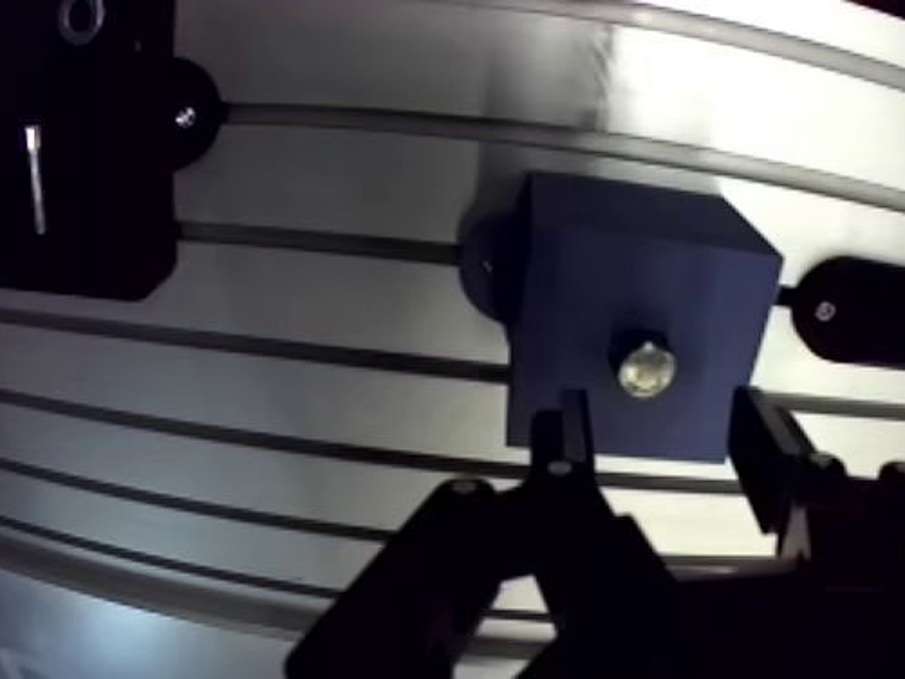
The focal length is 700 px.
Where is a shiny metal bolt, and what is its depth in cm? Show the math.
Location: (647, 367)
Edges: (626, 391), (667, 351)
Apparent size = √((667 − 626)² + (391 − 351)²) = 57 px
Actual size ≈ 1.7 cm
Depth = focal length × actual size / apparent size = 700 × 1.7 / 57 = 20.9 cm
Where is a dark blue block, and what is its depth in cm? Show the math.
Location: (651, 262)
Edges: (519, 308), (764, 331)
Apparent size = √((764 − 519)² + (331 − 308)²) = 246 px
Actual size ≈ 7.4 cm
Depth = focal length × actual size / apparent size = 700 × 7.4 / 246 = 21.1 cm
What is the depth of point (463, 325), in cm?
27.9
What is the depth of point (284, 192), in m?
0.251
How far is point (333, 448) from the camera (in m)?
0.312
